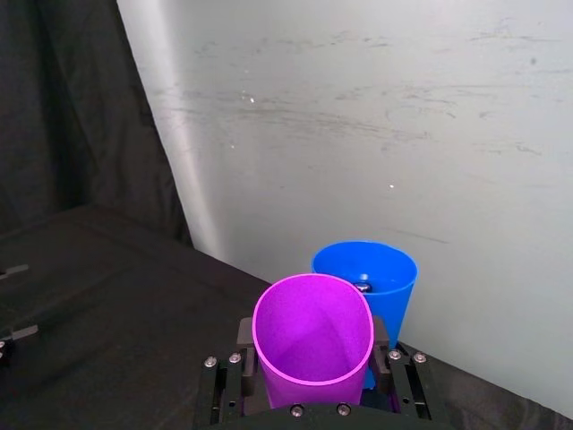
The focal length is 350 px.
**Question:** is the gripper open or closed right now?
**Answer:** it's partly open, with its fingers spread around a cup.

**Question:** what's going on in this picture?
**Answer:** a black gripper is at a purple cup, with a blue cup just behind it, on a dark cloth surface next to a scuffed grey panel.

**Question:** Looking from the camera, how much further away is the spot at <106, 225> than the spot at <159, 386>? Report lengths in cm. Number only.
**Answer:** 33.4

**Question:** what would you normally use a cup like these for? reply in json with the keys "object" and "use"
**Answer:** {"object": "cup", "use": "holding drinks"}

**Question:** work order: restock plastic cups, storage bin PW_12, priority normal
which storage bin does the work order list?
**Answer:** bin PW_12

